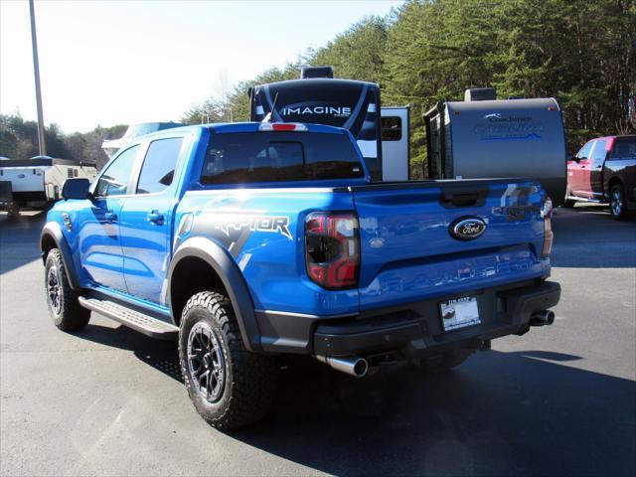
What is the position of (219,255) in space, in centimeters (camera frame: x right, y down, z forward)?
(-59, 10, 346)

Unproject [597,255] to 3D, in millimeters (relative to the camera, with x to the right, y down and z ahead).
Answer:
(4549, 283, 9516)

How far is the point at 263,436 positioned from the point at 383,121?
10678mm

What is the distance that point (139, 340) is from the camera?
227 inches

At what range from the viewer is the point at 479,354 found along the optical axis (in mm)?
5051

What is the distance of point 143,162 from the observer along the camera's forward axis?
4.78 metres

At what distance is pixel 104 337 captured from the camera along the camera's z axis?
19.2 feet

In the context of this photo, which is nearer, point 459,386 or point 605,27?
point 459,386

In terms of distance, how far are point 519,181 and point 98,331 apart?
14.6ft

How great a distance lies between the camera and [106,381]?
4.62m

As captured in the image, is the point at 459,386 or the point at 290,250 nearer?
the point at 290,250

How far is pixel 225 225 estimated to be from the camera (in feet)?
11.5

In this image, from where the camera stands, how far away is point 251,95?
1099 centimetres

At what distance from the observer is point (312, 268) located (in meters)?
3.01

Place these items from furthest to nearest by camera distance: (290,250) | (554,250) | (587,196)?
(587,196) → (554,250) → (290,250)

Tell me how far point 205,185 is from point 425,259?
1.73 metres

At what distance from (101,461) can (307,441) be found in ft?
3.91

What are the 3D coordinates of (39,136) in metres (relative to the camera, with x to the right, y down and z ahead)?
(-12.42, -4.54, 26.08)

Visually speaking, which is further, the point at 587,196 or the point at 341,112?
the point at 587,196

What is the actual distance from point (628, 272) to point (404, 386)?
5.34m

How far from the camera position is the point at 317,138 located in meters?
4.91

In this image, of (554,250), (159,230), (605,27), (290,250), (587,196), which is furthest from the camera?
(605,27)

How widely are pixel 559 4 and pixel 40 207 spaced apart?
22.0 m
